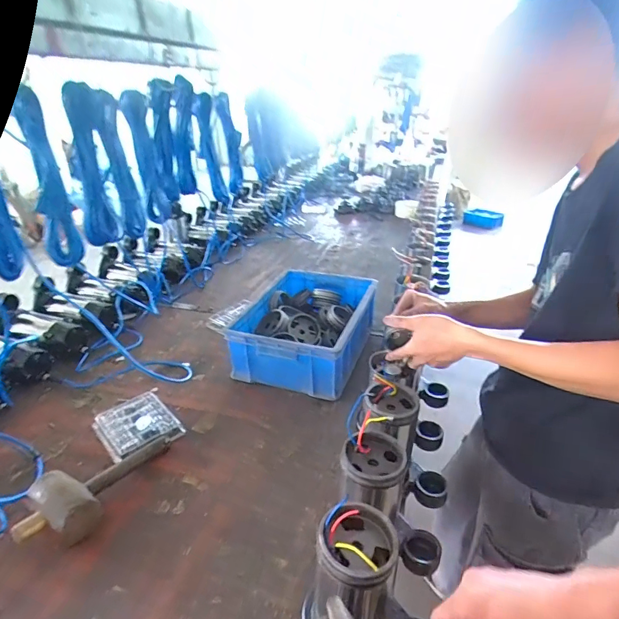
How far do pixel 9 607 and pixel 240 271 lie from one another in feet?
4.476

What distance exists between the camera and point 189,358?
117.2cm

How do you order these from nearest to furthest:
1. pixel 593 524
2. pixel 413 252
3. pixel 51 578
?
pixel 51 578 < pixel 593 524 < pixel 413 252

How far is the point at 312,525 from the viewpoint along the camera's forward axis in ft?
2.304

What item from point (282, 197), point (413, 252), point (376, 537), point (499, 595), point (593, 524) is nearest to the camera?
point (499, 595)

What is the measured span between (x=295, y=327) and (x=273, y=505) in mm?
502

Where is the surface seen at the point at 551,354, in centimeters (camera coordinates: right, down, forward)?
(32.2, 6.0, 56.4)

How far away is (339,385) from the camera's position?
1004 mm

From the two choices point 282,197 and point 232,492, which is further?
point 282,197

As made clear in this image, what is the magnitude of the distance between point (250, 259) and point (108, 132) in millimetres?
948

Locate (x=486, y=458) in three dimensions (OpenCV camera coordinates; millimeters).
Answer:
(338, 284, 807)

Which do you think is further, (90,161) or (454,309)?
(90,161)

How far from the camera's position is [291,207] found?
2.651 meters

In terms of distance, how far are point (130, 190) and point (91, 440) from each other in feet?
2.014

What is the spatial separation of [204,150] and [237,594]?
51.37 inches

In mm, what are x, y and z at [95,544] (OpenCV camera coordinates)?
(-346, 381, 686)

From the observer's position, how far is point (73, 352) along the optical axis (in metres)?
1.186

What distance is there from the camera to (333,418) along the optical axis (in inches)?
36.40

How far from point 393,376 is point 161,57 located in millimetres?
943

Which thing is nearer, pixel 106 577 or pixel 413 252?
pixel 106 577

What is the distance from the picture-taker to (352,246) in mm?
2043

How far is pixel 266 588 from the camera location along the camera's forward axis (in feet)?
2.023

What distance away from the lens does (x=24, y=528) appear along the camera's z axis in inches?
26.26
